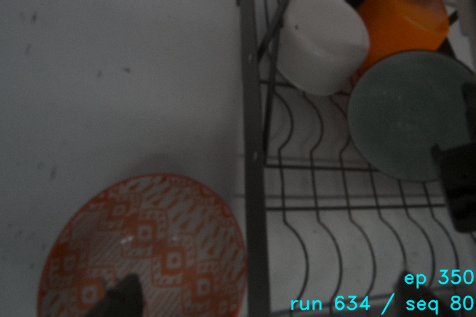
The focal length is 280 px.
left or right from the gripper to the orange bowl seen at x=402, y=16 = Right.
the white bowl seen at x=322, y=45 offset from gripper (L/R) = 6 centimeters right.
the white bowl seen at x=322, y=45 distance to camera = 28 centimeters.
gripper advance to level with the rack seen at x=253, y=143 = 14 centimeters.
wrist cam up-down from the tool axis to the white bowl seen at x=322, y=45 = 3 centimeters up.
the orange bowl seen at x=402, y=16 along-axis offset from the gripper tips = 26 centimeters.
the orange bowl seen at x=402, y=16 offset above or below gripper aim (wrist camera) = 5 centimeters up.
